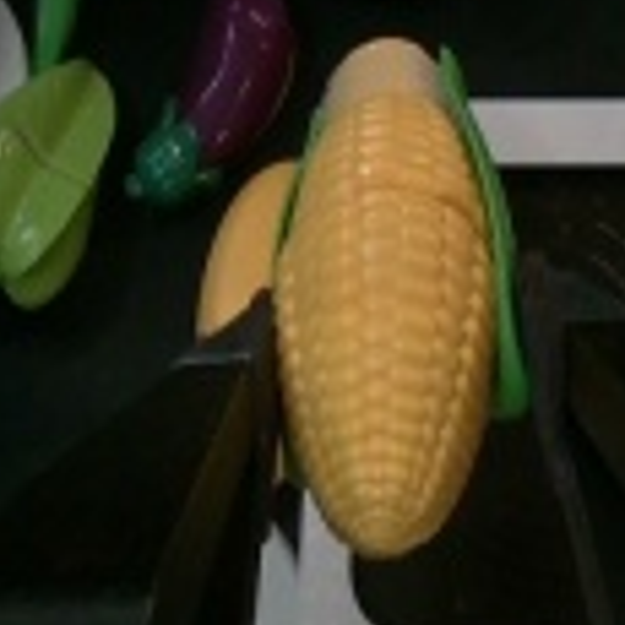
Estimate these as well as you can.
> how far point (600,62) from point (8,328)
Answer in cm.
23.0 centimetres
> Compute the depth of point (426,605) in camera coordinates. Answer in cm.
22.7 centimetres
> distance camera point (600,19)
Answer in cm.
32.5 centimetres
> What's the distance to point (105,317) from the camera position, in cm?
30.5 centimetres
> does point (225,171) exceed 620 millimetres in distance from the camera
No
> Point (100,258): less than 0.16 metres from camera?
No
